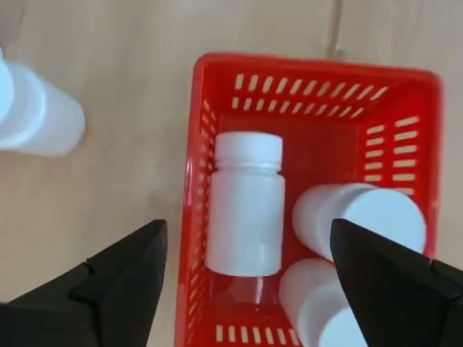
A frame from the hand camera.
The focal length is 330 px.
Query: Before grasping the red basket seen at (309, 81), what lateral and vertical alignment move is needed (meters)? Digits only. Count left and down as positive.
Result: (-0.029, -0.044)
Query: How much reach is still needed along the approach axis to get level with the red basket seen at (309, 81) (meters)? Digits only.
Result: 0.069
